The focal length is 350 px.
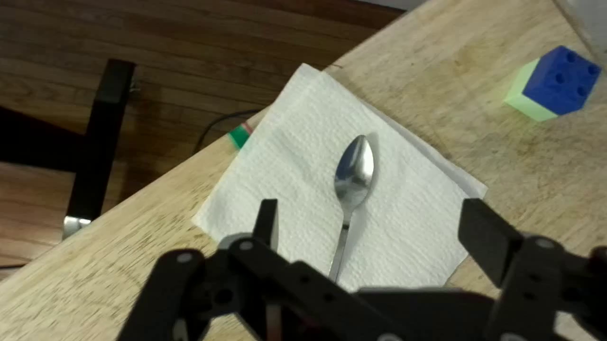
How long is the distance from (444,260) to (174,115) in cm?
102.5

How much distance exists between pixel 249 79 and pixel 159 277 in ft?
3.599

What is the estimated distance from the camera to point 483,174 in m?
0.268

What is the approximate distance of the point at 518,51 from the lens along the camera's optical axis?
0.894 feet

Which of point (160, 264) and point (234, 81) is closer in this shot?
point (160, 264)

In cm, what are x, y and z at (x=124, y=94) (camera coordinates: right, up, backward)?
(-52.5, 22.7, -100.6)

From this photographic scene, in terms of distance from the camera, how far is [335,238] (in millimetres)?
249

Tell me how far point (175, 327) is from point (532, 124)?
29.1 centimetres

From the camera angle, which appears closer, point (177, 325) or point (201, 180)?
point (177, 325)

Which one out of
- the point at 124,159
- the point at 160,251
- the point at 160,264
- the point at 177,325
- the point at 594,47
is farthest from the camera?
the point at 124,159

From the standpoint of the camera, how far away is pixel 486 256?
13.9 centimetres

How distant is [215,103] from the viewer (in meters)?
1.119

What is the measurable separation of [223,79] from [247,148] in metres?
0.949

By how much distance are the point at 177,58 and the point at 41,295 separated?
1.014 m

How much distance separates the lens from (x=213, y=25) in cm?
113.1

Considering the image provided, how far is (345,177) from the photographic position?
0.253 m

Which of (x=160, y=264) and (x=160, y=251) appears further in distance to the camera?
(x=160, y=251)

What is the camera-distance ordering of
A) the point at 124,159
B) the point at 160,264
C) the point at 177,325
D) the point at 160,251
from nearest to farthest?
the point at 177,325
the point at 160,264
the point at 160,251
the point at 124,159

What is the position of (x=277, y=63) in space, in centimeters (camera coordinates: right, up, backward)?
(-9.4, 36.3, -114.7)

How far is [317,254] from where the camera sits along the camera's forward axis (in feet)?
0.811

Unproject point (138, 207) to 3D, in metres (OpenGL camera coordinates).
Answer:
(-0.118, -0.024, -0.246)

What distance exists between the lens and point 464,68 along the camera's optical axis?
0.883ft

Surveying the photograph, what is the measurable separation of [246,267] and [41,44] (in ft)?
4.346
